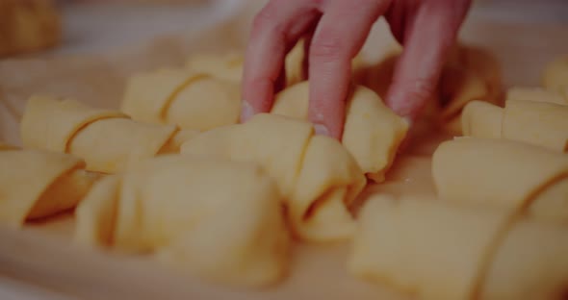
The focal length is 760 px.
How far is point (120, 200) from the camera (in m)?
0.323
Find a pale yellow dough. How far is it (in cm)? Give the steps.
Location: (193, 218)
Edges: (85, 199), (289, 237)
Span in pixels = sqrt((289 - 85)^2 + (237 - 199)^2) = 208 px
True span ≈ 8.5 cm
Depth = focal length * true span / span in pixels = 760 * 8.5 / 208 = 31.1 cm
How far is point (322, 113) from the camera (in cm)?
37.4
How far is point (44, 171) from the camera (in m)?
0.338
